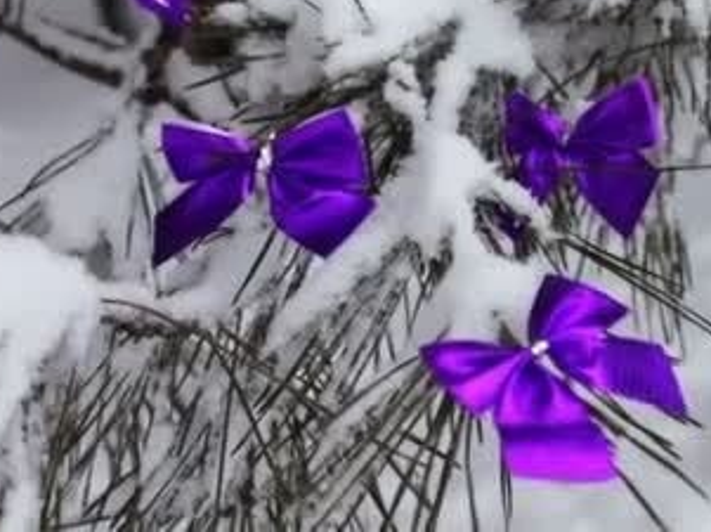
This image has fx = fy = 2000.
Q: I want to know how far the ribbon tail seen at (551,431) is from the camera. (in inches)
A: Its depth is about 26.3 in.
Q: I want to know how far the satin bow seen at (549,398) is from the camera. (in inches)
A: Its depth is about 26.4 in.
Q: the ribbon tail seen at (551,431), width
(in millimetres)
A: Maybe 33 mm.
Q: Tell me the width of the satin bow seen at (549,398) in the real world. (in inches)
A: About 3.0 in across.
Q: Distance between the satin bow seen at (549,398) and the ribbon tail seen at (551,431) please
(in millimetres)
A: They're about 11 mm apart.
